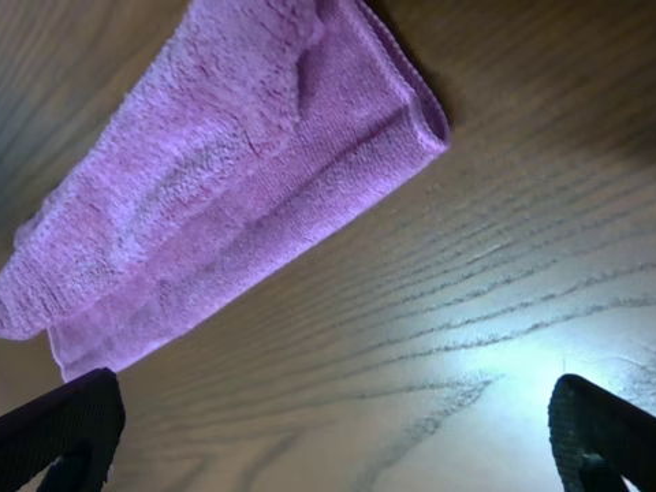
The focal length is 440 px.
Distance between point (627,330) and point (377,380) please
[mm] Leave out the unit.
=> 101
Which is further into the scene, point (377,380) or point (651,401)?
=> point (377,380)
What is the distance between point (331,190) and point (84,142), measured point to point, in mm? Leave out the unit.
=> 166
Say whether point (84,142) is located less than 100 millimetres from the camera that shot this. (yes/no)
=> No
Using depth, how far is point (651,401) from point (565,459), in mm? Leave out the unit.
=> 88
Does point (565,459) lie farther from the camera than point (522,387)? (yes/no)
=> No
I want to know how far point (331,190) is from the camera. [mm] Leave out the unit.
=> 173
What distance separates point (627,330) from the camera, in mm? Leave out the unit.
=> 147
